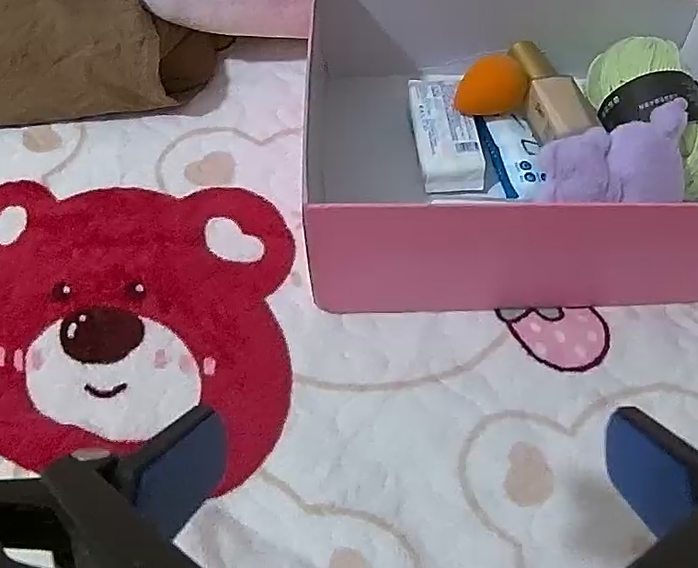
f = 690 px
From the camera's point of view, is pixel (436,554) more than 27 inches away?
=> nope
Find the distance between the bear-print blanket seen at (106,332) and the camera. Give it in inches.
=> Roughly 15.6 inches.
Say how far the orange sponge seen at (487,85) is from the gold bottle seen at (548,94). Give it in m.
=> About 0.041 meters apart.
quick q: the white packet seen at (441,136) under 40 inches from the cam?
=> yep
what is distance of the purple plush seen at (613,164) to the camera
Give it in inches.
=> 14.8 inches from the camera.
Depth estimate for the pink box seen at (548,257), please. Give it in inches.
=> Roughly 13.9 inches from the viewpoint.
